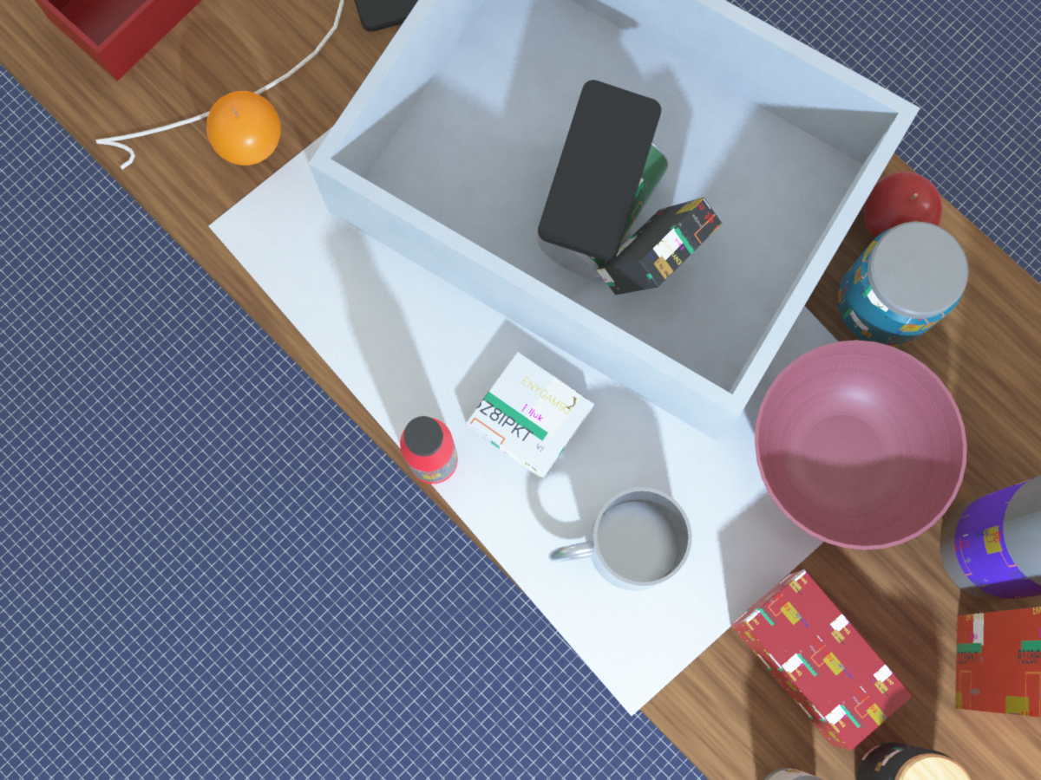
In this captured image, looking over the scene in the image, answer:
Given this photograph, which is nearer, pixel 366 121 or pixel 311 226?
pixel 366 121

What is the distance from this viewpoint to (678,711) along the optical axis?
1.14 meters

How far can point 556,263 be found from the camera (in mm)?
1211

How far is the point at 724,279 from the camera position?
3.963ft

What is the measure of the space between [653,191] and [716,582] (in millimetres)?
350

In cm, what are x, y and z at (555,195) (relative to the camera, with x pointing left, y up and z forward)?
(-2.9, 16.2, 113.9)

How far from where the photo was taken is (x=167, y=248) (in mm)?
2052

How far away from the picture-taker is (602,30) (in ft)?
4.12

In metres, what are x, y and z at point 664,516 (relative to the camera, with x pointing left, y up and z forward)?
(-0.123, -0.108, 1.166)

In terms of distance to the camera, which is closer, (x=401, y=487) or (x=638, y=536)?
(x=638, y=536)

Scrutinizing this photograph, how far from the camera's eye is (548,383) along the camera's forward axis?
1.17 meters

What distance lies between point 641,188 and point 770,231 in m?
0.13

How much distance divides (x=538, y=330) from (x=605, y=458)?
12.5cm

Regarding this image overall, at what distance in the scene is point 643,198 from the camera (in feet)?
3.85

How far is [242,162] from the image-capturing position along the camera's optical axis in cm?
120.1

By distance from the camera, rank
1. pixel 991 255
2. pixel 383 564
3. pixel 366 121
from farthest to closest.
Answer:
pixel 383 564, pixel 991 255, pixel 366 121

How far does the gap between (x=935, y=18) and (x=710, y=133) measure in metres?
1.07
